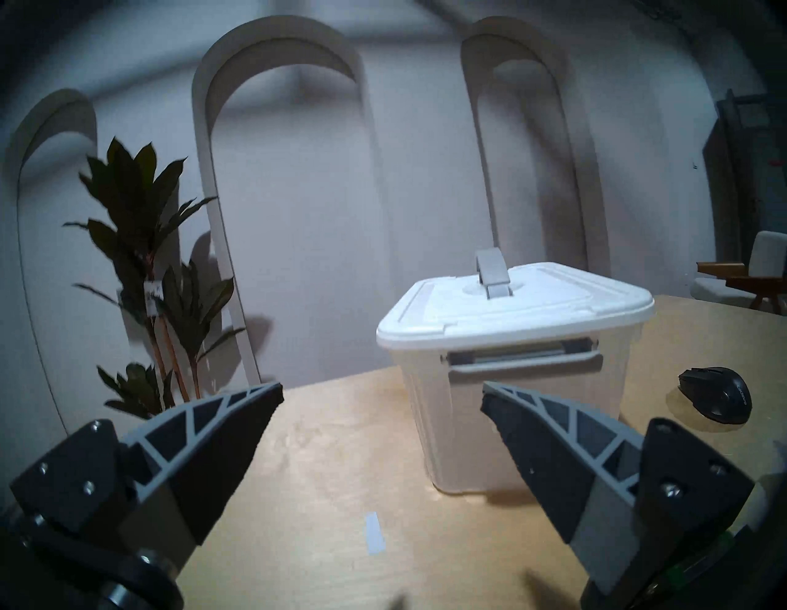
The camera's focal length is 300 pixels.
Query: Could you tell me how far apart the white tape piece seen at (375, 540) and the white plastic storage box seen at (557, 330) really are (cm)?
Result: 22.9
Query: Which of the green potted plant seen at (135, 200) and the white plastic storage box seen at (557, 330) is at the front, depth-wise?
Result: white plastic storage box
